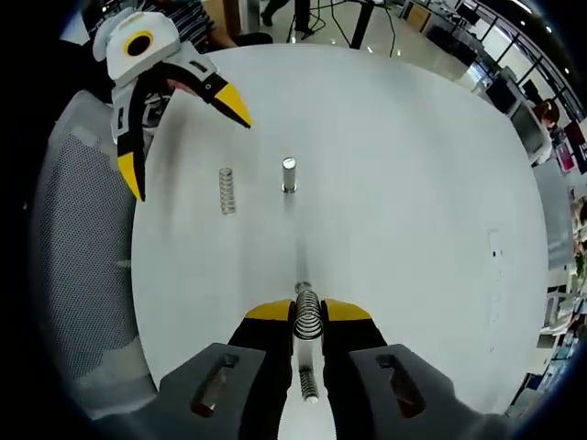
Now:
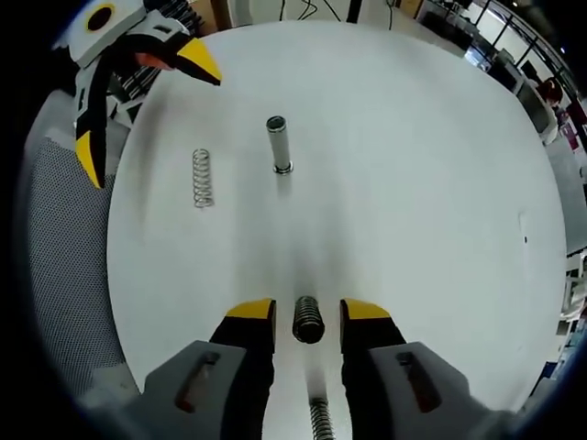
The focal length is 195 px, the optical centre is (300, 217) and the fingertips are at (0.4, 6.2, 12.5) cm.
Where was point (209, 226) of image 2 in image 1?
[231, 230]
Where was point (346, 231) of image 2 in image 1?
[335, 243]
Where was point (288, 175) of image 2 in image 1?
[293, 194]
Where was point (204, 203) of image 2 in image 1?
[228, 210]
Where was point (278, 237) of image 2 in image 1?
[283, 246]
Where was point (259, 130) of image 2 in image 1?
[272, 156]
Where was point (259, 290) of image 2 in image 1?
[265, 292]
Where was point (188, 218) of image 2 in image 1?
[214, 222]
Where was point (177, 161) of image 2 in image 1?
[201, 169]
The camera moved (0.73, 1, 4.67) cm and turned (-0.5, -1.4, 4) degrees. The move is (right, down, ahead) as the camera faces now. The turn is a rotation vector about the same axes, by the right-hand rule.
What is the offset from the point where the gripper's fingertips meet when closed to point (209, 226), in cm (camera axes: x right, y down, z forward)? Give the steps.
Same point in image 1: (231, 230)
Lens distortion: too large to triangulate
Depth ~ 14.5 cm
Right of the camera ~ -7.3 cm
Down from the camera ~ 0.8 cm
From the fingertips = (right, down, depth) - fingertips = (-7.3, 0.8, 14.5) - (0.4, 6.2, 12.5) = (-7.7, -5.4, 2.0) cm
Between the fingers? no
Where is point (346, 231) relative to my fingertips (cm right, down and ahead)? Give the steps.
Same point in image 1: (335, 243)
Lens distortion: small
Corrected for the turn = (335, 243) rotated by (0.5, 1.4, -4) degrees = (342, 239)
Parallax in y = 239 - 231 = 8 px, too small to triangulate
Depth ~ 14.5 cm
Right of the camera = (x - centre x) * depth / focal length = (346 - 300) * 14.5 / 195 = 3.4 cm
Down from the camera = (y - centre y) * depth / focal length = (231 - 217) * 14.5 / 195 = 1.0 cm
From the fingertips = (right, down, depth) - fingertips = (3.4, 1.0, 14.5) - (0.4, 6.2, 12.5) = (3.0, -5.2, 2.0) cm
Between the fingers? no
